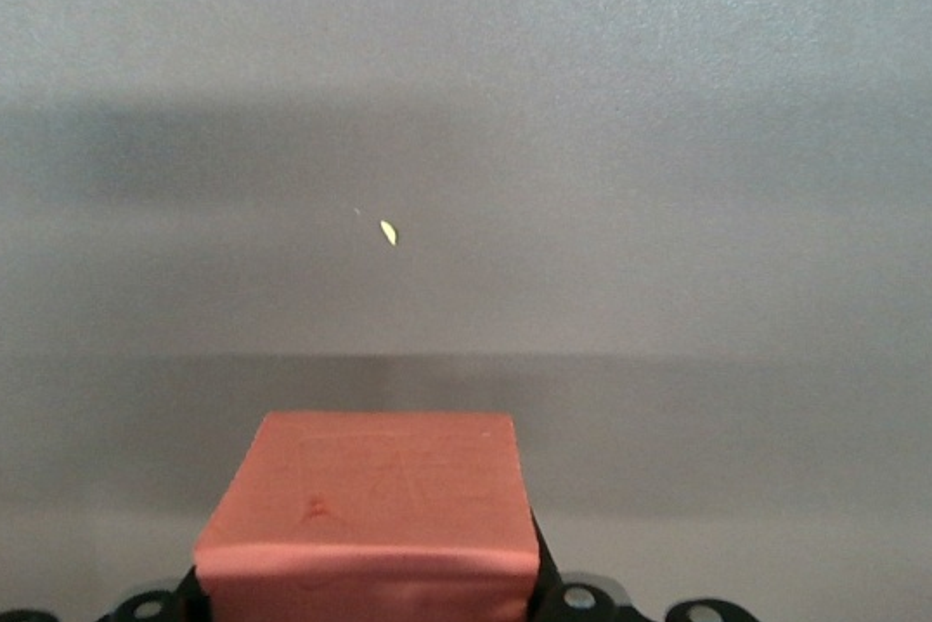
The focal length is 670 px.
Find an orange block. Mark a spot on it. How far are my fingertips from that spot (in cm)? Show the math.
Where the fingertips would meet: pixel (382, 531), depth ≈ 16.4 cm
Orange block: pixel (366, 551), depth ≈ 11.6 cm
Forward = object depth - fingertip depth = 11.6 - 16.4 = -4.8 cm
Right of the fingertips ≈ 0.0 cm
Down from the fingertips ≈ -1.4 cm
Straight-line distance = sqrt(forward^2 + right^2 + down^2) = sqrt((-4.8)^2 + 0.0^2 + (-1.4)^2) = 5.0 cm
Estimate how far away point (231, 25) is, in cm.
19.5
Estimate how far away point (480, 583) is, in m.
0.116
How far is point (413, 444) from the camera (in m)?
0.153
